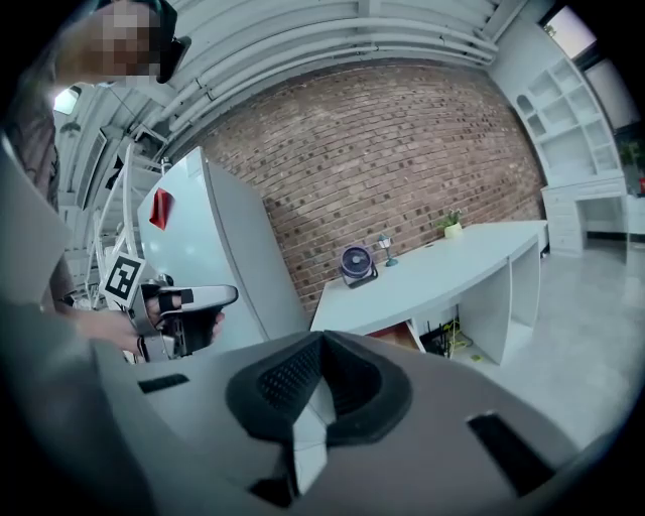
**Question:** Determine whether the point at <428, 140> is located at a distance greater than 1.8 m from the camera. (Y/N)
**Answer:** N

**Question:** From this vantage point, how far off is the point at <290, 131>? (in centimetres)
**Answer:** Maybe 93.3 cm.

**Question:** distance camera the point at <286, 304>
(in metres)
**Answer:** 0.773 m.

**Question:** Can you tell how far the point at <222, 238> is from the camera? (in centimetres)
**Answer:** Close to 44.4 cm.

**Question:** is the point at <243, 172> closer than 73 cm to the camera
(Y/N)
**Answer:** N

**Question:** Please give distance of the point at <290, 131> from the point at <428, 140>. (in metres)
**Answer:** 1.043 m

